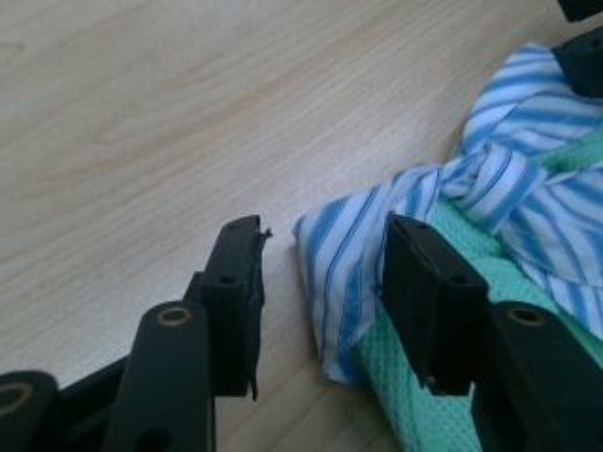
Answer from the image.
What's the camera's distance to the surface at (315,411)?
[A] 2 inches
[B] 10 inches
[C] 23 inches
[D] 5 inches
D

How much distance separates the camera from the surface at (228,405)?
[A] 10 inches
[B] 5 inches
B

Calculate the distance from the surface at (247,113) to the surface at (315,411).
[A] 4 inches
[B] 7 inches
A

how far the surface at (228,405) from the surface at (59,96)
[A] 8 inches
[B] 5 inches
B

Report the point-to-point distance between the surface at (32,198) and the surface at (255,177). Round it.
3 inches

